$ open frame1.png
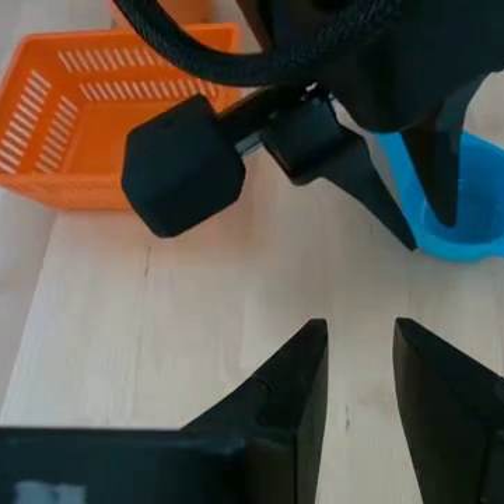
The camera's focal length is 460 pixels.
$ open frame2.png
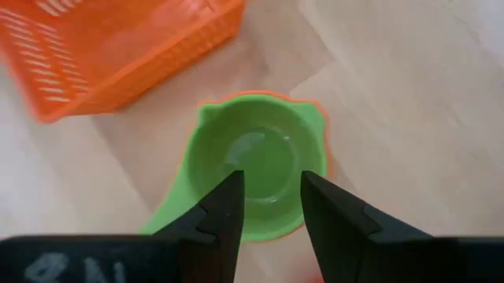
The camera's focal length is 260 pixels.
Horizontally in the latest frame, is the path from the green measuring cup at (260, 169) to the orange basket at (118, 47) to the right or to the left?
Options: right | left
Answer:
left
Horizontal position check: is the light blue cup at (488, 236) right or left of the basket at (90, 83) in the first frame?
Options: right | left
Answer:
right
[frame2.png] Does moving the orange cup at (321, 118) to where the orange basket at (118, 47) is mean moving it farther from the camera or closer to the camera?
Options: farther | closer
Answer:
farther
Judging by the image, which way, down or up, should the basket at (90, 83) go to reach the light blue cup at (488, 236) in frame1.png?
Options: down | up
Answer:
down
